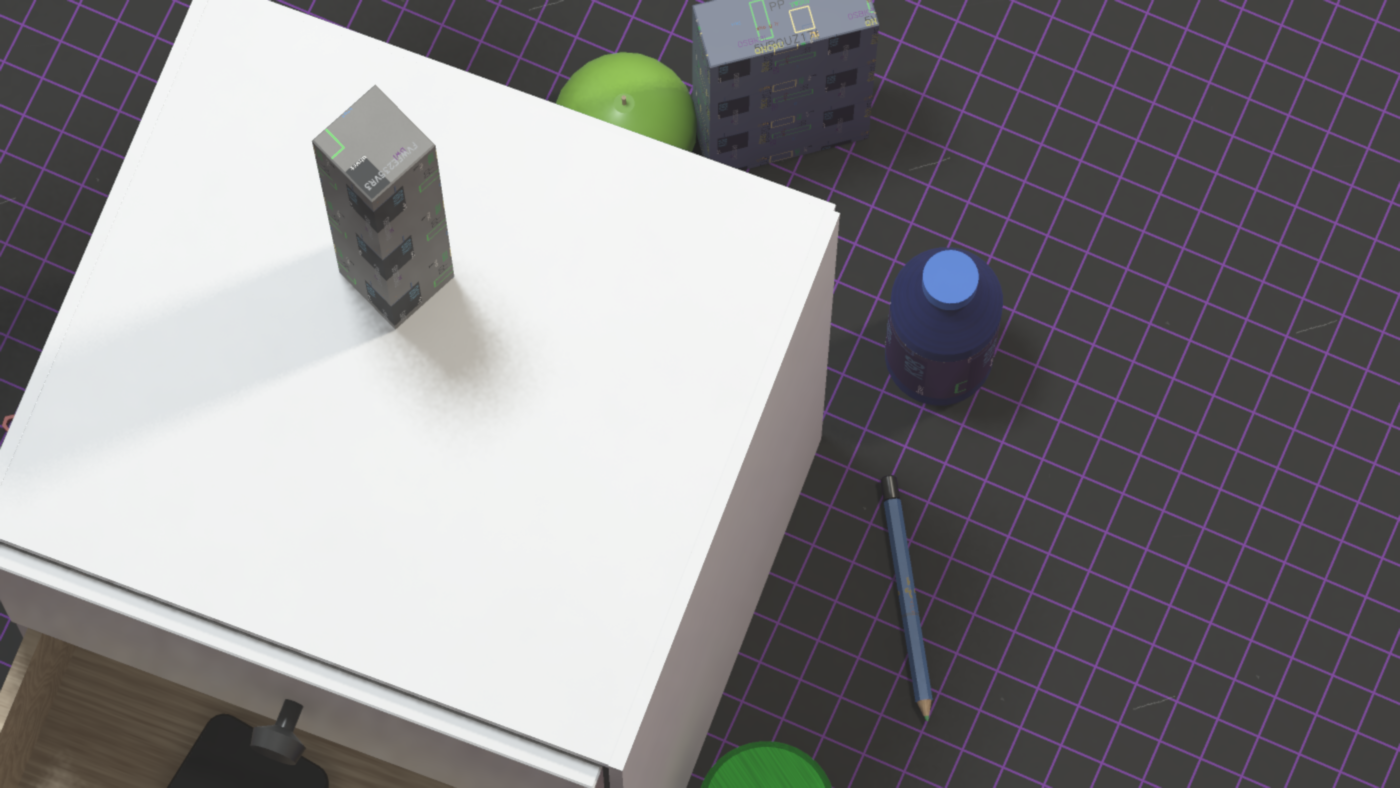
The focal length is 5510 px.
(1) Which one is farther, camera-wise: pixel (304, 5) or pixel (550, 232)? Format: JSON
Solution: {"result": "pixel (304, 5)"}
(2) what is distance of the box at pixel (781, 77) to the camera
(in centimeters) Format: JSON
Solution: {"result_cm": 300}
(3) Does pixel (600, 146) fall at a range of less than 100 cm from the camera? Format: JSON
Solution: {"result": false}
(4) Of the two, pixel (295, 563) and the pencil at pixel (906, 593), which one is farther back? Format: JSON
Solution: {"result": "pencil at pixel (906, 593)"}
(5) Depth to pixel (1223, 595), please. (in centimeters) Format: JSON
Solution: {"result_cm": 307}
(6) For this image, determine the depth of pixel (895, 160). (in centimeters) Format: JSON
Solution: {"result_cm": 314}
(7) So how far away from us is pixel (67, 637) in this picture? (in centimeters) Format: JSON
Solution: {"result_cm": 276}
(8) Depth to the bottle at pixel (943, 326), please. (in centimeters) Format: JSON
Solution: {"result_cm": 299}
